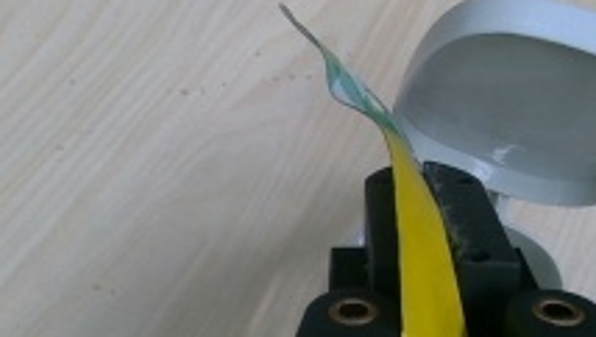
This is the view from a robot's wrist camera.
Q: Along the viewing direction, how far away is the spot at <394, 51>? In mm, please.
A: approximately 325 mm
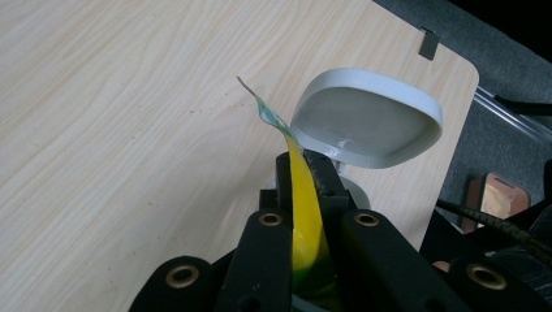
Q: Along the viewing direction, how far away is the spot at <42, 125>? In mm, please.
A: approximately 266 mm
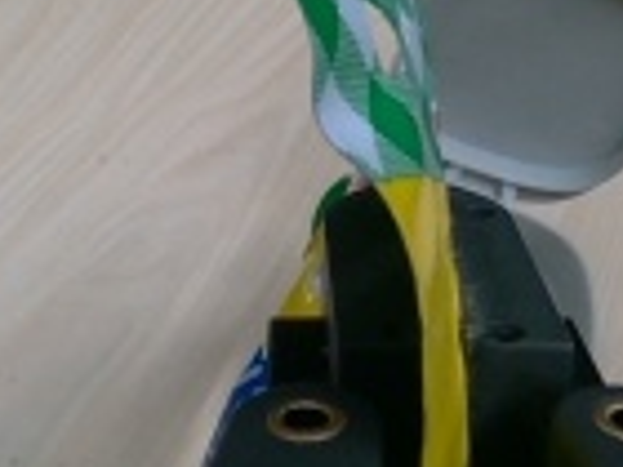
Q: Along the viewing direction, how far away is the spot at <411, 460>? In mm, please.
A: approximately 80 mm
